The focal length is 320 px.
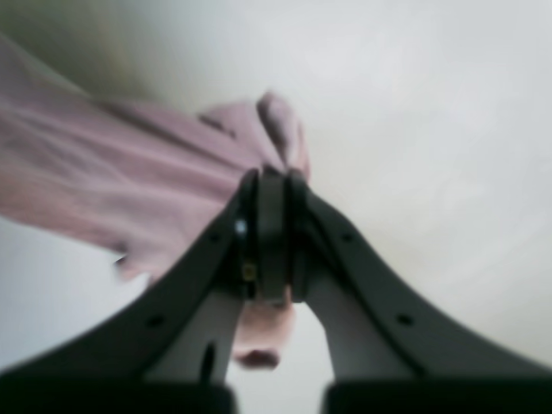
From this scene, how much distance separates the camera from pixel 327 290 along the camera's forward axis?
0.270ft

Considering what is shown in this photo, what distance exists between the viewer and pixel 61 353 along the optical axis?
5.2cm

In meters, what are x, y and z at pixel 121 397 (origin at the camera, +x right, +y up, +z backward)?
(-0.019, -0.023, -0.039)

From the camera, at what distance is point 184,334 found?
59 millimetres

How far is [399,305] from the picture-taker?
0.061m

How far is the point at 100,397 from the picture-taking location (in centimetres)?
3.9

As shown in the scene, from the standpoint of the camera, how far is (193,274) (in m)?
0.072

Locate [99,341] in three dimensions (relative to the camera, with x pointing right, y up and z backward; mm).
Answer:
(-30, -23, -54)

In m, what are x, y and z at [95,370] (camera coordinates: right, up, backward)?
(-0.028, -0.025, -0.049)

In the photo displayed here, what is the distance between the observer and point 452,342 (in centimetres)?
5.3

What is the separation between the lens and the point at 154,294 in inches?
2.58

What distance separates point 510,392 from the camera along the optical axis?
0.038 metres
